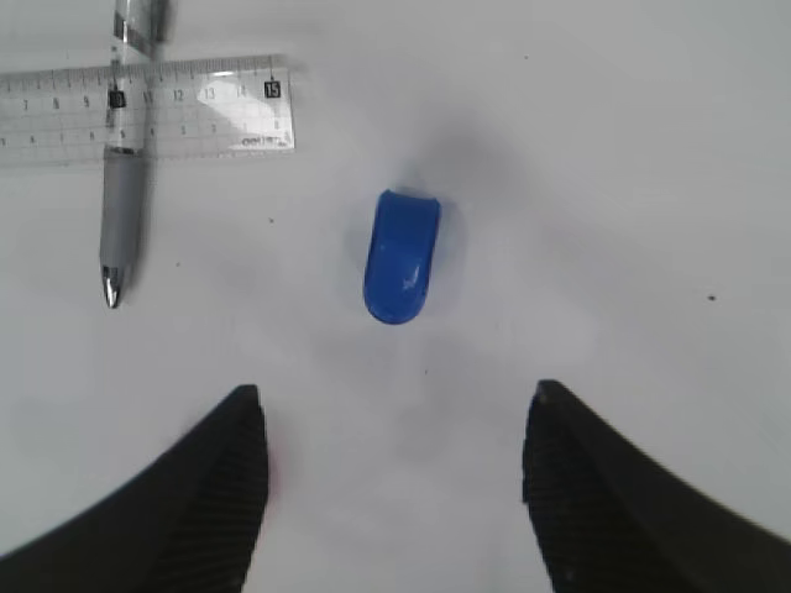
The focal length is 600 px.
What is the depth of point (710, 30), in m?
0.190
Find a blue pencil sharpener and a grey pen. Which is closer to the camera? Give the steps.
Blue pencil sharpener: at (402, 258), depth ≈ 17.7 cm
Grey pen: at (125, 185), depth ≈ 20.1 cm
Comparison: 17.7 < 20.1
Answer: blue pencil sharpener
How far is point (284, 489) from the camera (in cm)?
23.5
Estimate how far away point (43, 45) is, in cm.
20.2
